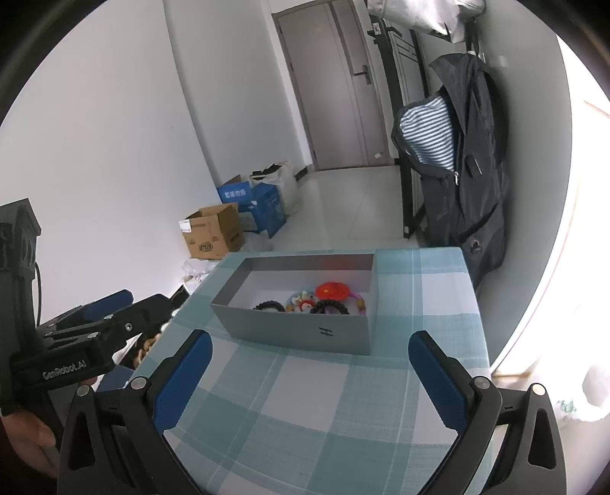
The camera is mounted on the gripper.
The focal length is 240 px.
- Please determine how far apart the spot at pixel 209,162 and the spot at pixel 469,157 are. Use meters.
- 1.372 meters
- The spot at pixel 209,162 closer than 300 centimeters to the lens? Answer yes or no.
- yes
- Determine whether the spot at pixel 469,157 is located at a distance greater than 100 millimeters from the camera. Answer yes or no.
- yes
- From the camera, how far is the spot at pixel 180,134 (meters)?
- 0.983 meters
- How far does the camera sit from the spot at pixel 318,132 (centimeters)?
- 220.8 centimeters
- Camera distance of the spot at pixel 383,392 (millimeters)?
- 188 millimeters
